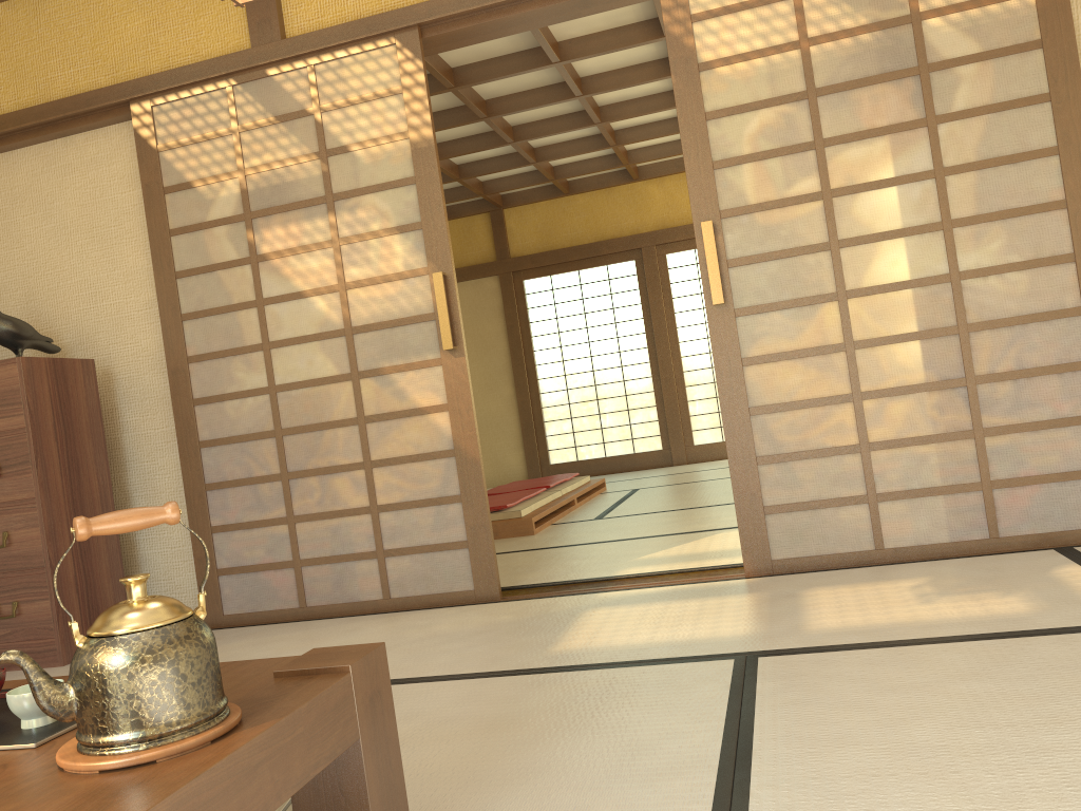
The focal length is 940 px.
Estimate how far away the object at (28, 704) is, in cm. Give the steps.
Edges: (12, 689), (41, 727)
Real size ≈ 6.8 cm
Apparent size = √((41 − 12)² + (727 − 689)²) = 48 px
Depth = focal length × real size / apparent size = 940 × 6.8 / 48 = 133.2 cm
